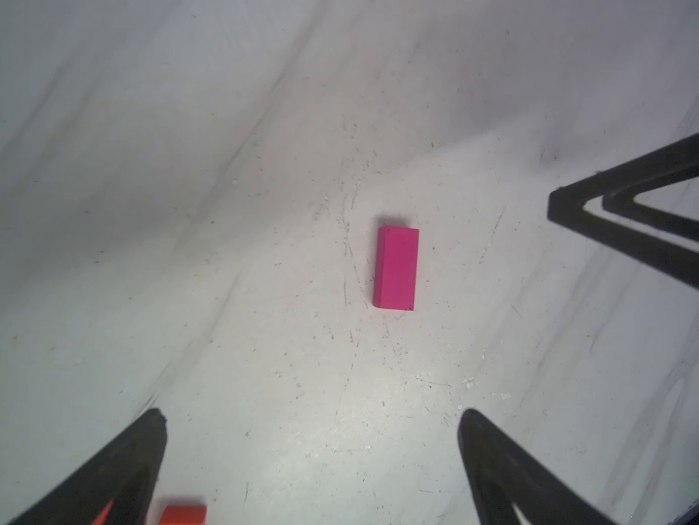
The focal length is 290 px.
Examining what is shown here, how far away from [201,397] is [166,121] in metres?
0.192

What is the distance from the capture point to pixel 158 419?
0.276 feet

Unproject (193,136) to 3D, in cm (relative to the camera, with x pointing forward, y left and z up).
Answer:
(20.8, 11.7, 8.9)

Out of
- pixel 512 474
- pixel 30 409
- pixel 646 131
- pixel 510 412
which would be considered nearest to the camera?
pixel 512 474

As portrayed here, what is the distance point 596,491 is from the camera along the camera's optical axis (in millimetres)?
296

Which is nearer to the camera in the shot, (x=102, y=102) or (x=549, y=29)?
(x=102, y=102)

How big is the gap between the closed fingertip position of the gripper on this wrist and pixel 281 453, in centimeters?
15.6

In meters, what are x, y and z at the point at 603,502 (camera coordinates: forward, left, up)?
(0.297, -0.227, -0.202)

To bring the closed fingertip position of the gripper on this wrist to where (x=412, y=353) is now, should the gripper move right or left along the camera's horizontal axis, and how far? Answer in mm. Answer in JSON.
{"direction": "right", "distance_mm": 61}

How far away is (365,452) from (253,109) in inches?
10.49

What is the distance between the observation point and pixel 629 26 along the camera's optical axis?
0.324 metres

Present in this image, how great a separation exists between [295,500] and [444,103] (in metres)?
0.326

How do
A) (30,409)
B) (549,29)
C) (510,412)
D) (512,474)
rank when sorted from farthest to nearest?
(549,29) > (510,412) > (30,409) > (512,474)

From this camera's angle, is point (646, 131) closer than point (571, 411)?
No

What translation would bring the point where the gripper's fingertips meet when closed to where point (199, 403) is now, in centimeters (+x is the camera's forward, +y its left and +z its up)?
(10.9, 9.9, -4.7)

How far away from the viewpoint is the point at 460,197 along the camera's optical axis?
267 millimetres

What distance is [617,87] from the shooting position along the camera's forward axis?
318mm

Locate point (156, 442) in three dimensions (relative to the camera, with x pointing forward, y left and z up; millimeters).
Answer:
(84, 59, -51)

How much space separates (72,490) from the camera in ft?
0.187

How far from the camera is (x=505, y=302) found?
27.6 cm

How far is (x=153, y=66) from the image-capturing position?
0.201m

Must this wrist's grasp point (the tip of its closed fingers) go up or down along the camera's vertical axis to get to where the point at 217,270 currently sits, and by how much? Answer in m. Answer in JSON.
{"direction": "up", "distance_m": 0.044}

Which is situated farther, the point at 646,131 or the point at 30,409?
the point at 646,131

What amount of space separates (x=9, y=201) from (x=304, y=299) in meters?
0.214

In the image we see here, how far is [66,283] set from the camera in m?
0.183

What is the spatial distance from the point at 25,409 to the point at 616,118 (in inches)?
21.39

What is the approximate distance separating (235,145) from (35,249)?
0.504ft
